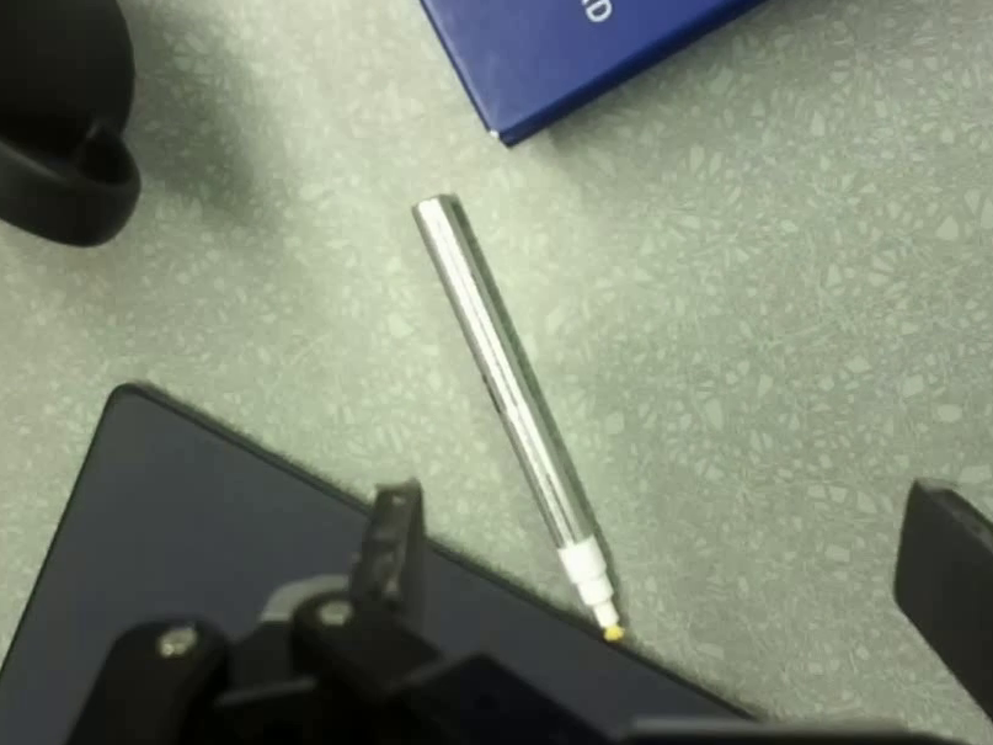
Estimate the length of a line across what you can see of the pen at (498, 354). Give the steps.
Physical span: about 12.9 cm
Edge pixels: (432, 198), (620, 638)
Apparent span = sqrt((620 - 432)^2 + (638 - 198)^2) = 478 px
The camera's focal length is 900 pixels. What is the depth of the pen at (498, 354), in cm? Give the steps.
Distance = focal length * physical span / apparent span = 900 * 12.9 / 478 = 24.3 cm
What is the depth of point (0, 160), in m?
0.183
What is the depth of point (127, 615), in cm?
28.2
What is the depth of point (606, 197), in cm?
23.1
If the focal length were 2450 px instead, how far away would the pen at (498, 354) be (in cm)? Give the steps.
Distance = focal length * physical span / apparent span = 2450 * 12.9 / 478 = 66.1 cm
